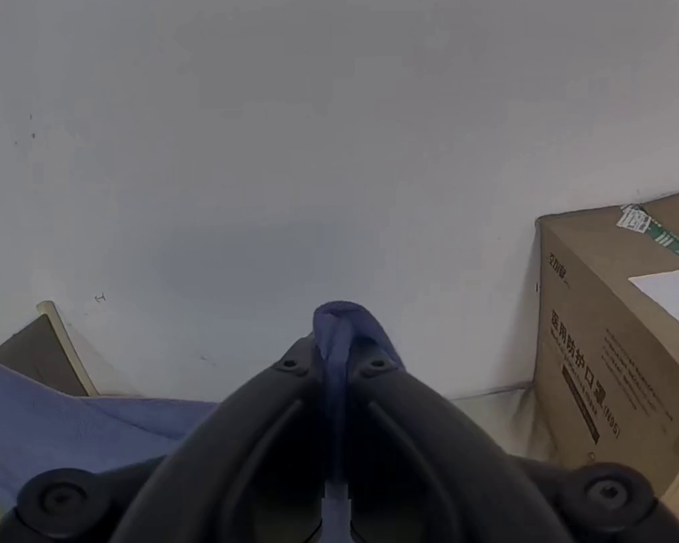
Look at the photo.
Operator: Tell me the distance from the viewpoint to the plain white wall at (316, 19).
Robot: 66.2 cm
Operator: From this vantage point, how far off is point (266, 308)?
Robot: 98.5 cm
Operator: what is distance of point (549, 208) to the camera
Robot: 78.4 cm
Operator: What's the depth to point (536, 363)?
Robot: 95.1 cm
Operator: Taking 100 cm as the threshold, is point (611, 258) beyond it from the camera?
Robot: no
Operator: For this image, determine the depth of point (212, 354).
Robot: 108.2 cm
